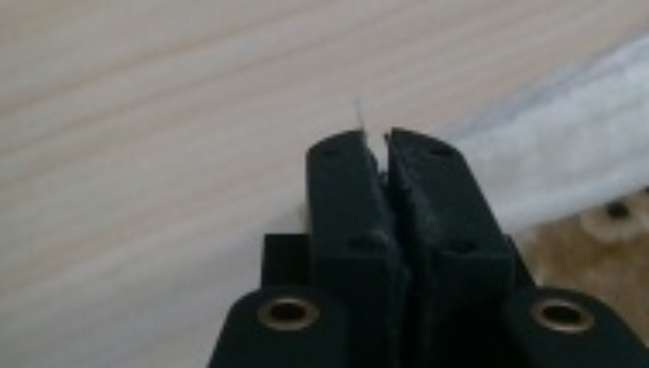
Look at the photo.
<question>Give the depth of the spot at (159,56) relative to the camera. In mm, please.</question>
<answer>approx. 215 millimetres</answer>
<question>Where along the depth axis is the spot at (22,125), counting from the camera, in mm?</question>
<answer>approx. 202 millimetres</answer>
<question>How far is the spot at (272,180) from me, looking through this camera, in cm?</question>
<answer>approx. 19.2 centimetres</answer>
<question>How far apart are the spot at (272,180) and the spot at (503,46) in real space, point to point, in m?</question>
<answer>approx. 0.079 metres</answer>
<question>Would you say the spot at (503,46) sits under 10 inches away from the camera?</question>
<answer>yes</answer>
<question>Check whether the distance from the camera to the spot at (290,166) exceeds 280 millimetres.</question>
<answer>no</answer>
